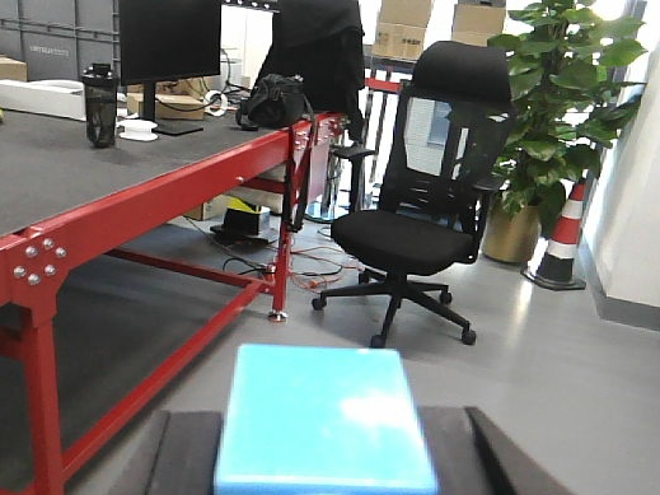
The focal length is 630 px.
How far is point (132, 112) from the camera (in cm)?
207.1
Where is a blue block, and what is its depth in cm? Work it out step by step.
Location: (327, 484)
Opposite edges: (215, 477), (434, 477)
Size in pixels = 434 - 215 = 219 px
Physical size ≈ 2.8 cm
Distance from the camera = focal length · physical size / size in pixels = 630 · 2.8 / 219 = 8.1 cm
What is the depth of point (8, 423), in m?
1.708
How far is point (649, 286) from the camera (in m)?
2.698
